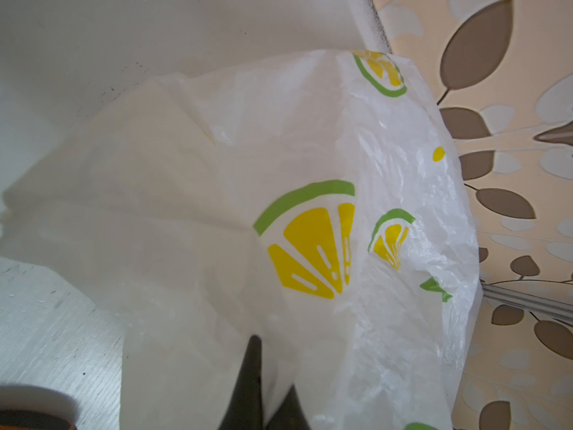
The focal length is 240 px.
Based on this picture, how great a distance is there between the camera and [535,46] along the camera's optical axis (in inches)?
12.83

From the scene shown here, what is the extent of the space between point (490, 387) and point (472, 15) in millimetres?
880

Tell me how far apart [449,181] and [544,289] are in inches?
29.78

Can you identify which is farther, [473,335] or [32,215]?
[473,335]

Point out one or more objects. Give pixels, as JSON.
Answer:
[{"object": "plastic bag", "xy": [294, 149]}]

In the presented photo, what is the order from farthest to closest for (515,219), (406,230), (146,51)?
(515,219)
(406,230)
(146,51)

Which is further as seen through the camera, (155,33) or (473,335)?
(473,335)

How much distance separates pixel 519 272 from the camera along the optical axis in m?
0.707

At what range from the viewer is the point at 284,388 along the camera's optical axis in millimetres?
67

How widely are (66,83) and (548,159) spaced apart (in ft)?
2.086

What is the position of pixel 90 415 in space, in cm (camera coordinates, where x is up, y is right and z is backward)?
(-13.2, -13.9, -15.7)

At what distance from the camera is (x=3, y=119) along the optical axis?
120 mm

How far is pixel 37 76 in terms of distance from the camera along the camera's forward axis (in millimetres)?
128

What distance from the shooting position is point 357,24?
0.319 metres

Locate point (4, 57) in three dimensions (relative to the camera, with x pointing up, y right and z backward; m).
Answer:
(0.081, -0.156, -0.119)

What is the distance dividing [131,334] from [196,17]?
23.4 cm

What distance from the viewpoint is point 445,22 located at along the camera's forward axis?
0.343 meters

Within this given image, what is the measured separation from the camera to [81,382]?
0.502 feet
